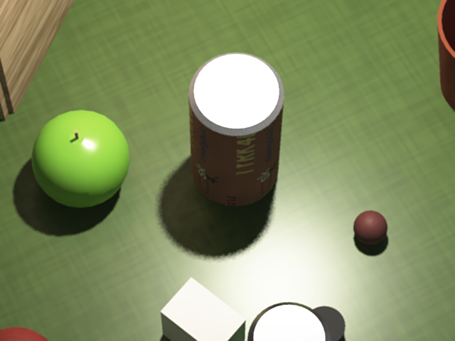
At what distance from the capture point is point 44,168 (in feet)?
3.711

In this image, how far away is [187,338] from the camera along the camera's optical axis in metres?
1.096

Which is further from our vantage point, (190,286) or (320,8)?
(320,8)

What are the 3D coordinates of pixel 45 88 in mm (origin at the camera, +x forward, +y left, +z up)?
(1221, 142, 64)

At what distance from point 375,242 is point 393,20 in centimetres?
20.0

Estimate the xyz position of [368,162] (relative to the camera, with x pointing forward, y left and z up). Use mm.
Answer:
(1193, -107, 6)

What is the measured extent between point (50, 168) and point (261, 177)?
0.152 meters

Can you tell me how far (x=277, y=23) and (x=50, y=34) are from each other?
180 mm

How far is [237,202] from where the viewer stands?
3.823 ft

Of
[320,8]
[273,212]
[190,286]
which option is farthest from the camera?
[320,8]

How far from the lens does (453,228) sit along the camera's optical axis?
1.169 meters

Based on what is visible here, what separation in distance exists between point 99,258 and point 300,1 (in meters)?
0.272

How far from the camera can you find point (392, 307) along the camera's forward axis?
3.743 feet

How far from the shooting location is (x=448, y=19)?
1.176 m

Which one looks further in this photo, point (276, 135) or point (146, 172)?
point (146, 172)

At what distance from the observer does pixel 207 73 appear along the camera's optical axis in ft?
3.566

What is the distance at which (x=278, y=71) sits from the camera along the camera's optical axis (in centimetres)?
122.8

